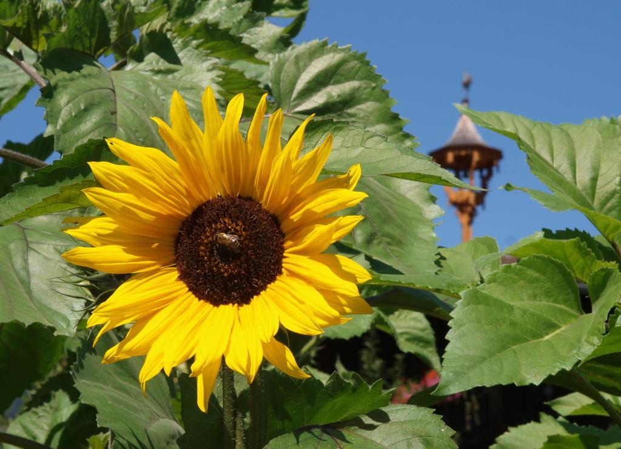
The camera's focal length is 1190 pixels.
Quick one: depth of the dark brown flower center? Answer in a sentence.
Answer: The camera is separated from the dark brown flower center by 31.4 inches.
What is the direct line distance between the yellow petal near (122, 257) and the green leaf near (124, 95)? Answer in a sentence.
Answer: The yellow petal near (122, 257) and the green leaf near (124, 95) are 6.5 inches apart.
Tell me how far it is between the dark brown flower center near (228, 250) and the sunflower near (219, 244). Answer in a sentence.
Answer: The distance separating the dark brown flower center near (228, 250) and the sunflower near (219, 244) is roughly 0.3 inches.
How far is the yellow petal near (122, 257) from me, looking through this camera? Answer in a sentence.
Answer: The range from the camera to the yellow petal near (122, 257) is 31.1 inches.
How far is the sunflower from me, looking through this camera? Answer in a sentence.
Answer: The photo places the sunflower at a depth of 31.5 inches.
What's the 3D distance the point at (57, 40) to the point at (115, 179)? Answer in a sentence.
Answer: A straight line from the point at (57, 40) to the point at (115, 179) would be 8.2 inches long.
